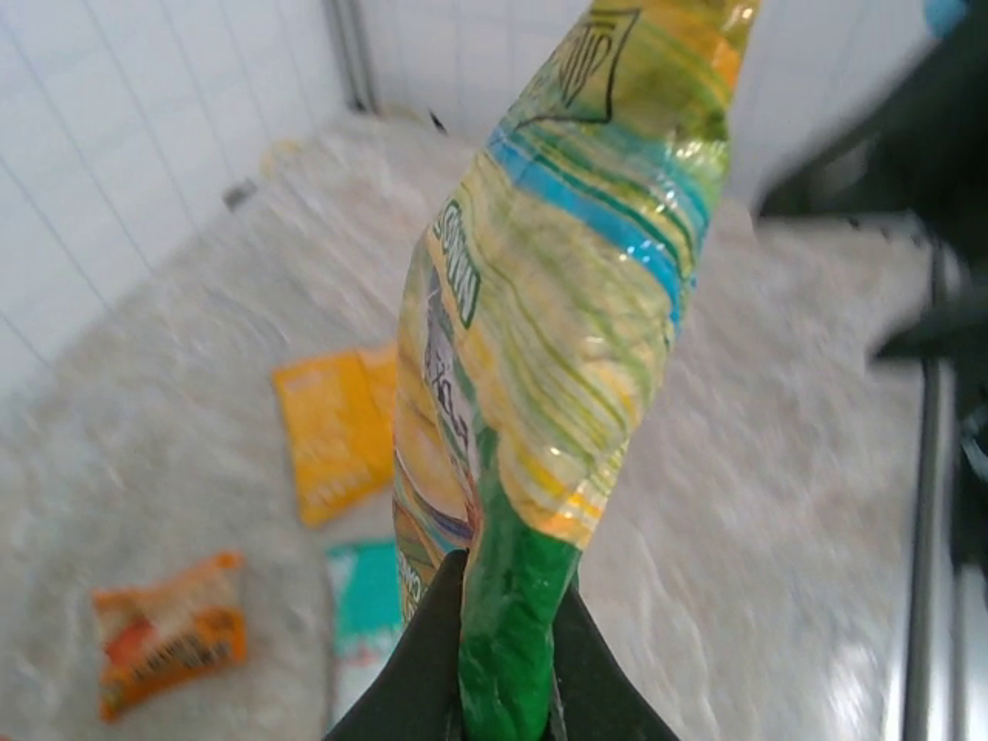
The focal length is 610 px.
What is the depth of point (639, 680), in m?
0.367
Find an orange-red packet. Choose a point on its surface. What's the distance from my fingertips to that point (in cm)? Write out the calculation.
Where the fingertips would meet: pixel (500, 581), depth ≈ 9.6 cm
Orange-red packet: pixel (170, 633), depth ≈ 37.5 cm
Forward = object depth − fingertip depth = 37.5 − 9.6 = 27.9 cm
Right of the fingertips ≈ -20.3 cm
Down from the fingertips ≈ 13.0 cm
Total distance = √(forward² + right² + down²) = √(27.9² + (-20.3)² + 13.0²) = 36.9 cm
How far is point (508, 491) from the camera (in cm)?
6.8
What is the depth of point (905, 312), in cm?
54.2
